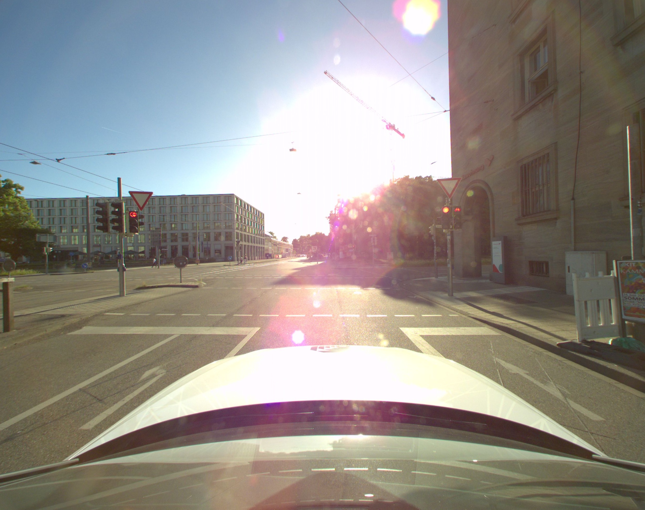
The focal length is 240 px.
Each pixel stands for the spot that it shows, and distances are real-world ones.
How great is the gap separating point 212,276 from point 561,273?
19571 millimetres

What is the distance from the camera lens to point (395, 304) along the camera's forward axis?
759cm

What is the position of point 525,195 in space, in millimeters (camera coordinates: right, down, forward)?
(7532, -2154, 9148)

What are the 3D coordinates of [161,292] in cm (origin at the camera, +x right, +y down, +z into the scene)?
(-683, 159, 993)

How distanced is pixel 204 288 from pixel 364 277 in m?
9.66

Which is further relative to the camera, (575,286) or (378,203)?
(378,203)

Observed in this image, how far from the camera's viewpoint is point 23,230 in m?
37.4

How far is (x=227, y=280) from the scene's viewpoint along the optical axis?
50.0ft

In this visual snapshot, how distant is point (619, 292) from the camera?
362 cm

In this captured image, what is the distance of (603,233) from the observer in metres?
6.56

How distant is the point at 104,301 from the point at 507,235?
15.3 m

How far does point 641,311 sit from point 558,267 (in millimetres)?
5385

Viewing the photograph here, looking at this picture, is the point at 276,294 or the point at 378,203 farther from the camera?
the point at 378,203

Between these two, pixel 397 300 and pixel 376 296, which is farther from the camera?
pixel 376 296

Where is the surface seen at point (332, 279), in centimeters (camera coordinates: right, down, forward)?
(32, 162, 1524)

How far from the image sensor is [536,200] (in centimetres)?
889

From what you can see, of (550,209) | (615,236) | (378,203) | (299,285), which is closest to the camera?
(615,236)

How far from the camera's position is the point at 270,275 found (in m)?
18.2

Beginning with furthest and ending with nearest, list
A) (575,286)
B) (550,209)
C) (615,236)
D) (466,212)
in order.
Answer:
(466,212) > (550,209) > (615,236) > (575,286)

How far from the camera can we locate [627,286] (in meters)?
3.54

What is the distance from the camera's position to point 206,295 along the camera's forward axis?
30.3ft

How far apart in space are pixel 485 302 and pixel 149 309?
32.3 ft

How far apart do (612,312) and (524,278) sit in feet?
21.1
